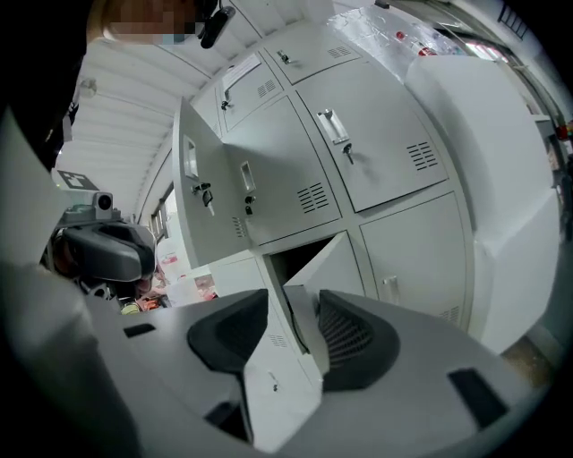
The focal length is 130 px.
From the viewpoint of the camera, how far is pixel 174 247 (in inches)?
46.30

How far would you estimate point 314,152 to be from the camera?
329 millimetres

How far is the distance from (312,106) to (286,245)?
414 millimetres

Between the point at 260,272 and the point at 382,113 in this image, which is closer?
the point at 382,113

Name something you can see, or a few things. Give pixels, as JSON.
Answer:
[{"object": "door", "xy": [334, 262]}]

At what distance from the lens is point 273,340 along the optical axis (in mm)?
399

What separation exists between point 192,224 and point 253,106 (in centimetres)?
47.9

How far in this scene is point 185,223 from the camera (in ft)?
0.613

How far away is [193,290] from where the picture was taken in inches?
43.10

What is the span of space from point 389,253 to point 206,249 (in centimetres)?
38.9

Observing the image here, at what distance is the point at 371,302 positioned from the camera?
2.53 inches

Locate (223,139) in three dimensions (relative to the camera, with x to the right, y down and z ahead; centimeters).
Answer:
(-26.3, -34.3, 45.6)

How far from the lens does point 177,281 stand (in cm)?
113.3

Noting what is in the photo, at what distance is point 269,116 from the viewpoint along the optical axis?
37.3 centimetres

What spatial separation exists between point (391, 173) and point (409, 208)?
9.1 centimetres

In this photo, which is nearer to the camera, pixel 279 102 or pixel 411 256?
pixel 411 256

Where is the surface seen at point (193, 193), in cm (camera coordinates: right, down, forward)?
(-18.0, -5.9, 22.1)

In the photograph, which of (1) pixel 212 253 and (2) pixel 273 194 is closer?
(1) pixel 212 253
